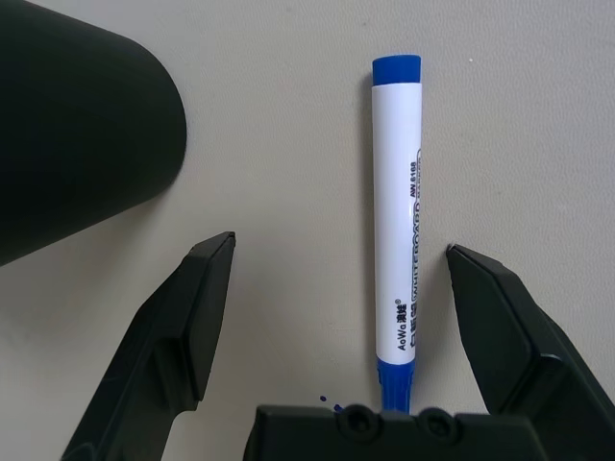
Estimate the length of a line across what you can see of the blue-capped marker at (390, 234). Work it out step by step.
Real span ≈ 1.4 cm
Edge pixels: (374, 234), (418, 234)
Span in pixels = 418 - 374 = 44 px
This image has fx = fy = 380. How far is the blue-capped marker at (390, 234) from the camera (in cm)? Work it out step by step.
Depth = focal length · real span / span in pixels = 380 · 1.4 / 44 = 12.1 cm
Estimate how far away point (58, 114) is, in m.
0.076
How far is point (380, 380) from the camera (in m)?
0.136
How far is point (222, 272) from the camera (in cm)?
11.0
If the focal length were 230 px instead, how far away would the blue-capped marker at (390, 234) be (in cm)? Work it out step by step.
Depth = focal length · real span / span in pixels = 230 · 1.4 / 44 = 7.3 cm
